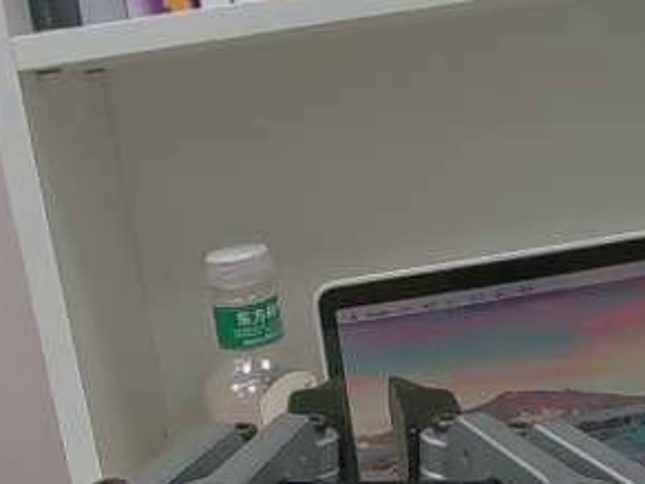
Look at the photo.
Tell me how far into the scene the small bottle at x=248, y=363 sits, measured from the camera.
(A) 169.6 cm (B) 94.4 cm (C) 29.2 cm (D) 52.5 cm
D
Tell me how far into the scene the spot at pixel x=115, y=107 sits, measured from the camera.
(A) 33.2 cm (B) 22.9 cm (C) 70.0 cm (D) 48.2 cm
C
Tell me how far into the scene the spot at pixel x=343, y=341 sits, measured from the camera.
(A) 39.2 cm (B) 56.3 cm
A
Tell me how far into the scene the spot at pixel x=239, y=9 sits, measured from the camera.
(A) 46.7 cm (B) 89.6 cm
A
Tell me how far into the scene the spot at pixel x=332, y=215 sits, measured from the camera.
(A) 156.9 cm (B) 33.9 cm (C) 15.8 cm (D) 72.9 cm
D
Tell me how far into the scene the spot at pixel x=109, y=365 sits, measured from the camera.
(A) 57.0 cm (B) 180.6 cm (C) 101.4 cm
A
